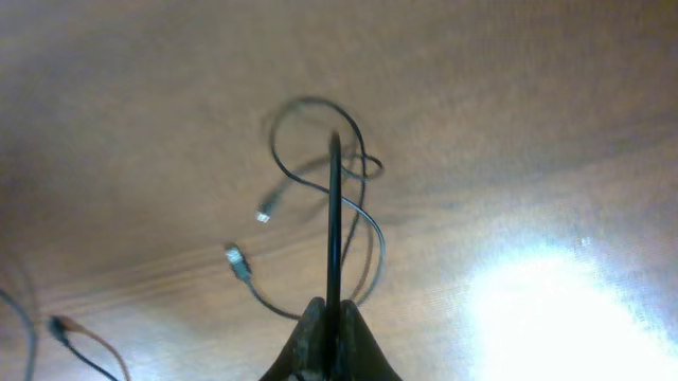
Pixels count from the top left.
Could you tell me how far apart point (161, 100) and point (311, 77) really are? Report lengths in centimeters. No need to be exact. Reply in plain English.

It's about 15cm.

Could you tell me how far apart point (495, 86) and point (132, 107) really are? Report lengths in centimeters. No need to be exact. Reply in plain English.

It's about 35cm.

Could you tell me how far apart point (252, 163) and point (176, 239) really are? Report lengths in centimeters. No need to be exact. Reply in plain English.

It's about 11cm.

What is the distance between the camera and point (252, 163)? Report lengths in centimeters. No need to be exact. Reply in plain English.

Estimated at 33cm.

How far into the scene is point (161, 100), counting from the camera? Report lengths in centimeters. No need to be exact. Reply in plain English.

Depth: 34cm.

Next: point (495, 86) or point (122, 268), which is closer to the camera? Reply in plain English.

I'd say point (495, 86).

